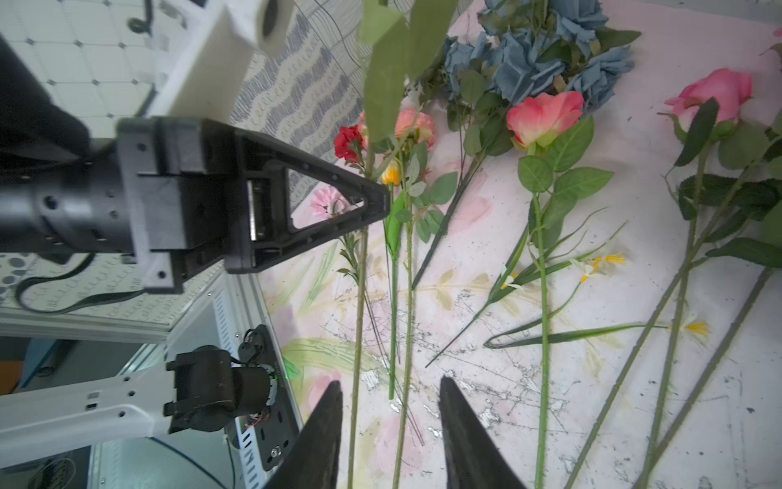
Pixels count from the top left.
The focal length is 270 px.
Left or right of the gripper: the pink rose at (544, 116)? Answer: right
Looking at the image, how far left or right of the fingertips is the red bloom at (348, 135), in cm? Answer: left 7.1 cm
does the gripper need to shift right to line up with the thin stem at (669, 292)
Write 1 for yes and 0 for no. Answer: 1
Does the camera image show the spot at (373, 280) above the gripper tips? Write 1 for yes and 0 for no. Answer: 1
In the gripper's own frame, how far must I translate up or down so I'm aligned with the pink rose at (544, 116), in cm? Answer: up 6.6 cm
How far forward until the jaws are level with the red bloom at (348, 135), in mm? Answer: about 442 mm
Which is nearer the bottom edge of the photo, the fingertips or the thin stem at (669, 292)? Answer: the fingertips
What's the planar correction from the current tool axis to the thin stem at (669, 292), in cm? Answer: right 24.7 cm; down 5.9 cm
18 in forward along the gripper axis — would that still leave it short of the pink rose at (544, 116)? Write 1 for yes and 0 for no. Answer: 0
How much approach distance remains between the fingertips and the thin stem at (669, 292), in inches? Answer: about 5.3 in
